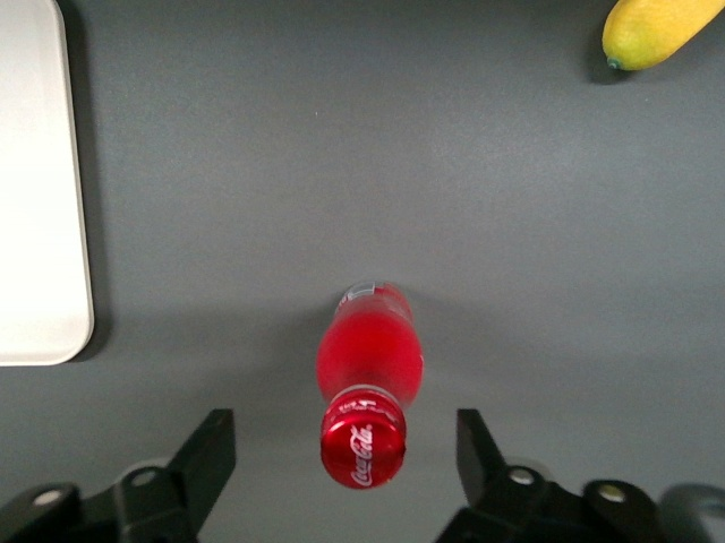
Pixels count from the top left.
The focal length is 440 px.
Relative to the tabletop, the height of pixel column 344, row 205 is 0.000 metres.
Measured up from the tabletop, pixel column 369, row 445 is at 0.186 metres.
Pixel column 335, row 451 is 0.185 metres above the tabletop.
